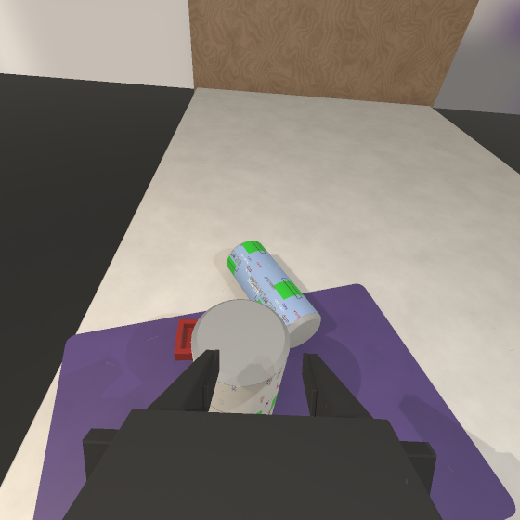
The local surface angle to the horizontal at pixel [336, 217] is 0°.
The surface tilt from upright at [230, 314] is 90°.
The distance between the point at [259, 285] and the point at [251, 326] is 13.0 cm.
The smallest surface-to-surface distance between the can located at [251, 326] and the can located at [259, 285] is 3.5 cm.
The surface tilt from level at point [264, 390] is 90°.
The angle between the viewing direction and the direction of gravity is 47°.
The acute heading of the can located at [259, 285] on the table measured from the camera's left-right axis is 61°.
